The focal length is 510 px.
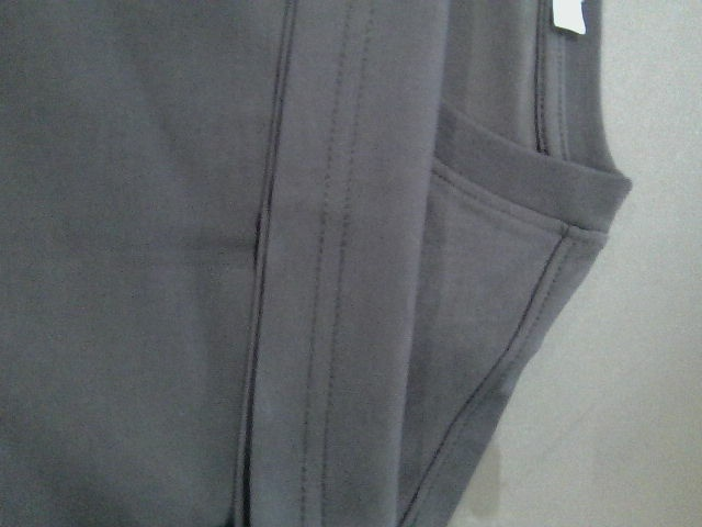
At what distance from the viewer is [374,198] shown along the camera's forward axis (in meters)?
0.144

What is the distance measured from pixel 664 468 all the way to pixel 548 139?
121 mm

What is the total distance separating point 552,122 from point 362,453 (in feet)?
0.380

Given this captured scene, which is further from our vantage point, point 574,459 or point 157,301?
point 574,459

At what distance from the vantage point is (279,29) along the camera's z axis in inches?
5.54

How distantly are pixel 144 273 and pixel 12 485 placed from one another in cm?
6.3

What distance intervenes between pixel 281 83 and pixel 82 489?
0.120 m

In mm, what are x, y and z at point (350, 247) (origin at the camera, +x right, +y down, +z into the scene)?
(-1, -4, 143)

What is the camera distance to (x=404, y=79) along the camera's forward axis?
146mm

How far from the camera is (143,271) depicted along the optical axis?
0.444ft

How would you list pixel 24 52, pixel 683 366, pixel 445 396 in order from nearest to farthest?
pixel 24 52
pixel 445 396
pixel 683 366

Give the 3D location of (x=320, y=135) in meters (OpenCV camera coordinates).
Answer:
(-0.009, -0.035, 0.142)

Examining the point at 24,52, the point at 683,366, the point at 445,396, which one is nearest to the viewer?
the point at 24,52

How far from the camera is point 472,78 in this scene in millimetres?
155

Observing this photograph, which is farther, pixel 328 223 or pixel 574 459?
pixel 574 459

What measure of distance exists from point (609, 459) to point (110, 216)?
0.569 ft

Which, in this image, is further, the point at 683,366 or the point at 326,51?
the point at 683,366

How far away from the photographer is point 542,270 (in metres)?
0.160

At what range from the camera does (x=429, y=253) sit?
152 millimetres

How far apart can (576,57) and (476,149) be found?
0.046 metres

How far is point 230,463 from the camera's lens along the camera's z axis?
5.53 inches

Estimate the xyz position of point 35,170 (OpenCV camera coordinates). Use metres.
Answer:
(-0.081, -0.023, 0.129)

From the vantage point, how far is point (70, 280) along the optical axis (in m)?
0.132
